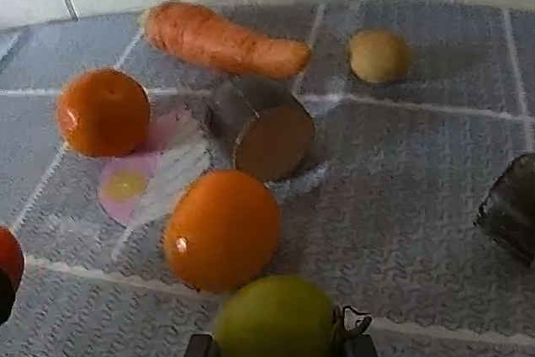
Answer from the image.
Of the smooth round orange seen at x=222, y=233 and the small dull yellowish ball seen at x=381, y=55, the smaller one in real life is the small dull yellowish ball.
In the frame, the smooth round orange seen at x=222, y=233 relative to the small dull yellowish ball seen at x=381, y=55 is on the left.
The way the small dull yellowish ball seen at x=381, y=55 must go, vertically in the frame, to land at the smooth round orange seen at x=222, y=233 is down.
